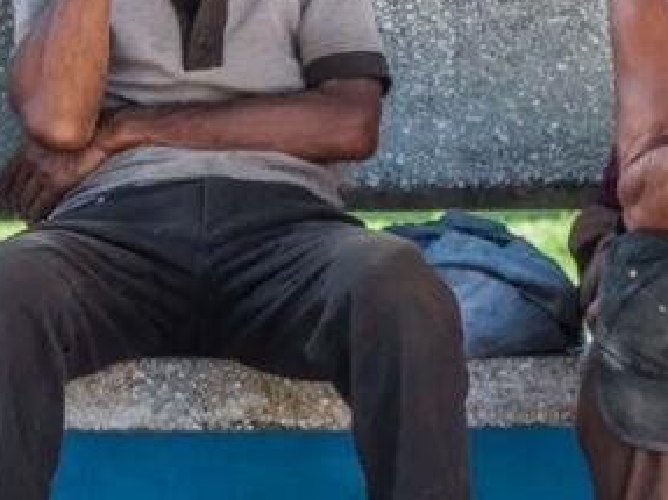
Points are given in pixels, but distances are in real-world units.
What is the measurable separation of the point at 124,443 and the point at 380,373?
178 centimetres

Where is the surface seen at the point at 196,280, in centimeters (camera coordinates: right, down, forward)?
(-20, 4, 898)

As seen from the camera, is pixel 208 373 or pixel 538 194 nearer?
pixel 208 373

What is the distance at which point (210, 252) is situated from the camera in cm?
904

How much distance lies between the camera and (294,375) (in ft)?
28.7

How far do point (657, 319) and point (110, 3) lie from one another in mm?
1307

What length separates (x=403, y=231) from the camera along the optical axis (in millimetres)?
9689

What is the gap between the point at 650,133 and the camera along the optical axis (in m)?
8.78

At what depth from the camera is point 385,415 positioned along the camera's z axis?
825 centimetres

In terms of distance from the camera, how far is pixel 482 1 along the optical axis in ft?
34.2

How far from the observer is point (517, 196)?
10495 mm

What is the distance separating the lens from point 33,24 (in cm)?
935

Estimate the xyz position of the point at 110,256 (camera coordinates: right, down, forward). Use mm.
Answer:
(-322, 10, 8897)

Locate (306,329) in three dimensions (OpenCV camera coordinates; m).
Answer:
(-0.04, 0.11, 8.63)

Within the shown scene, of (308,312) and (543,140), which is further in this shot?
(543,140)

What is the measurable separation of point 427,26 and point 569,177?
356 mm

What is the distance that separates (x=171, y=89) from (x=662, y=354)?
142 centimetres

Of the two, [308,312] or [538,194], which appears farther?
[538,194]

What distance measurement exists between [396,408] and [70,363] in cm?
60

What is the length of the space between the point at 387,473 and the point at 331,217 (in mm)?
1123

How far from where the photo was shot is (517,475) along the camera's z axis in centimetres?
1006
